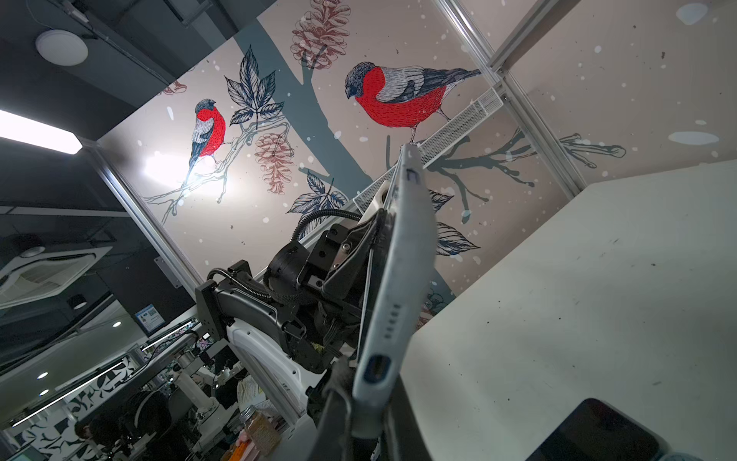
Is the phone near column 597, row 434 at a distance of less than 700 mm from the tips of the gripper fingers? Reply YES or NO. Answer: YES
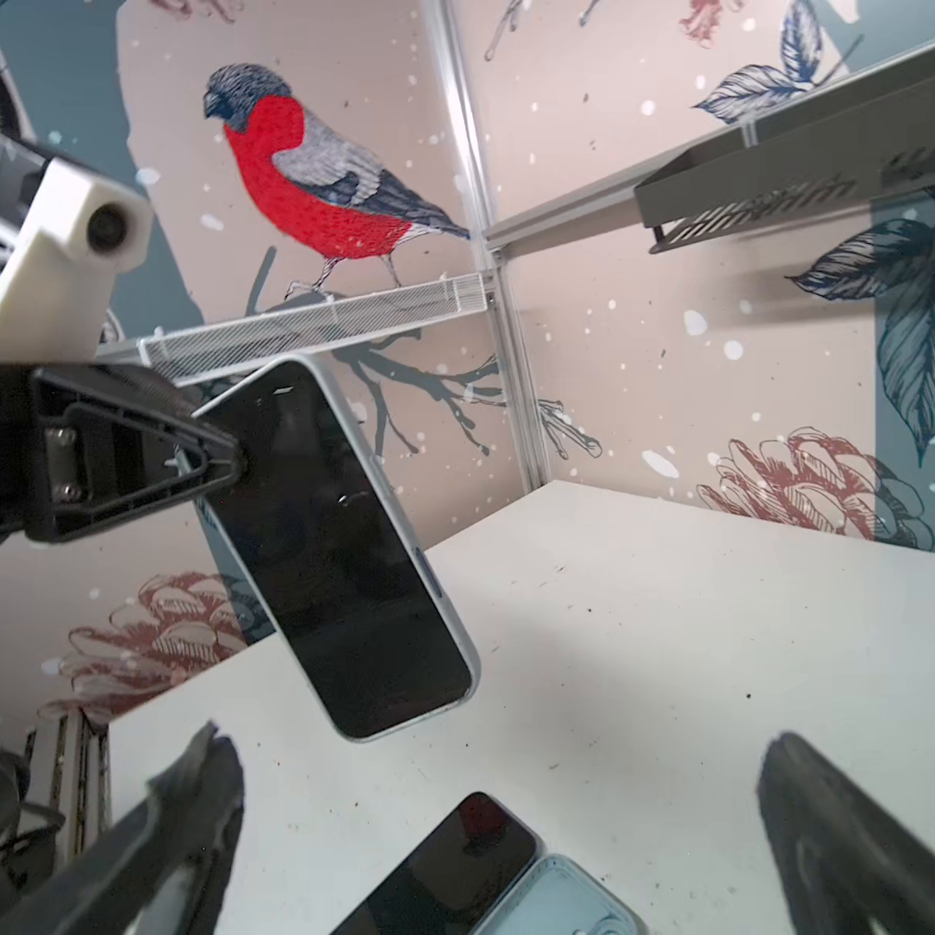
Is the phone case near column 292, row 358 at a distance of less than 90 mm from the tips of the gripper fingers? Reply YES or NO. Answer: NO
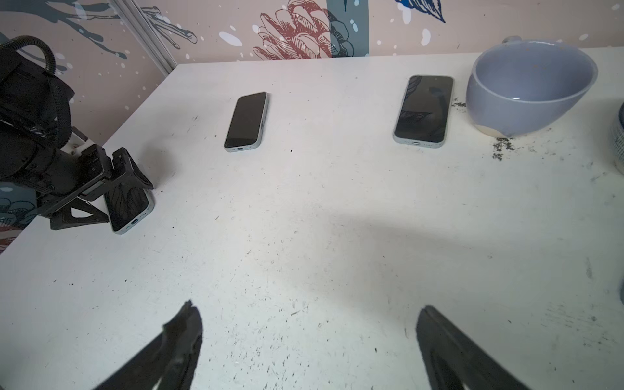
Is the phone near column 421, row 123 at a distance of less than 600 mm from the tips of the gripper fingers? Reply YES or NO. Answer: YES
